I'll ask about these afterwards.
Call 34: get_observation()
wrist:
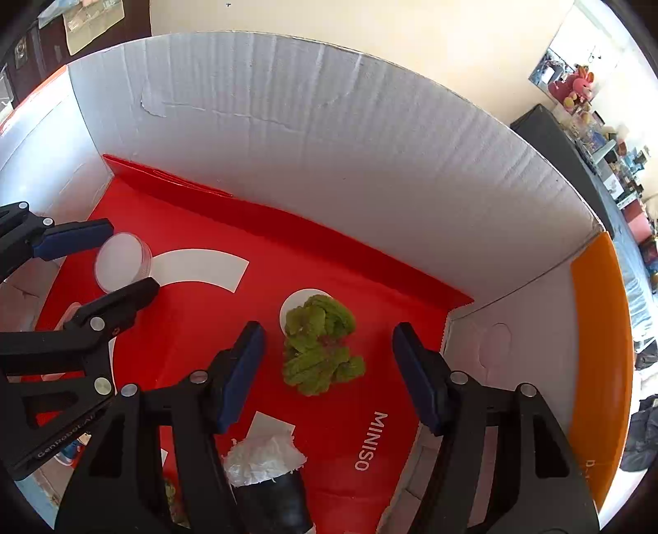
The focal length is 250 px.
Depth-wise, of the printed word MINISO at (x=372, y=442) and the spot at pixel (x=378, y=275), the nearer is the printed word MINISO at (x=372, y=442).
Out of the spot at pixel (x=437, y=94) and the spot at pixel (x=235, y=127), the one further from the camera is the spot at pixel (x=235, y=127).
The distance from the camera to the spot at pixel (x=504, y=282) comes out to 0.125 metres.
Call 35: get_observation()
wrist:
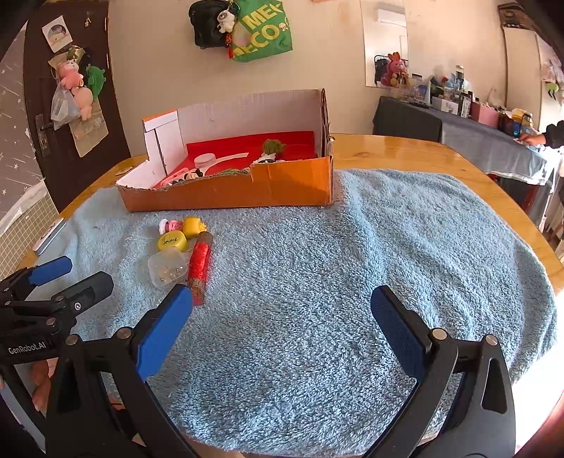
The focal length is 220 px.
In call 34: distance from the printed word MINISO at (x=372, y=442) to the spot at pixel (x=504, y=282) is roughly 0.120 metres
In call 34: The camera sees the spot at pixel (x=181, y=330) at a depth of 0.119 metres.
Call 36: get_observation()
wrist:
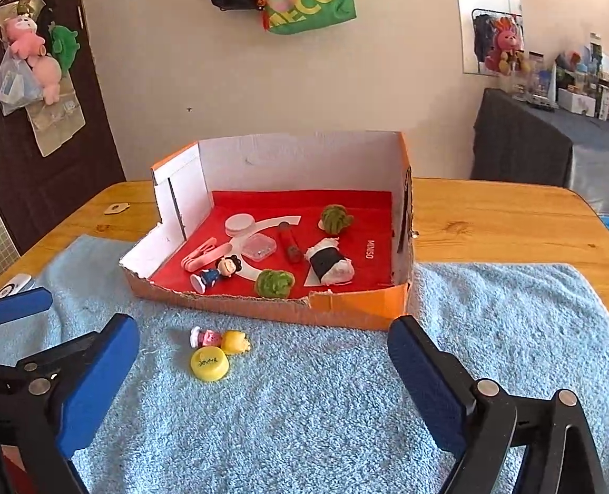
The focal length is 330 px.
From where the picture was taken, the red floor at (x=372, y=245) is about 0.358 metres away.
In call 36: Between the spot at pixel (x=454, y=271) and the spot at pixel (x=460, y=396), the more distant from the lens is the spot at pixel (x=454, y=271).
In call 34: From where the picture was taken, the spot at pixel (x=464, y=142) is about 0.083 metres away.
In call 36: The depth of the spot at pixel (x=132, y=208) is 0.524 metres.
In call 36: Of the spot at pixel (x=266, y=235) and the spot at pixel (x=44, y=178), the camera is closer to the spot at pixel (x=266, y=235).
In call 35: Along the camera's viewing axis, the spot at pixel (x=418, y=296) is 0.124 metres out.
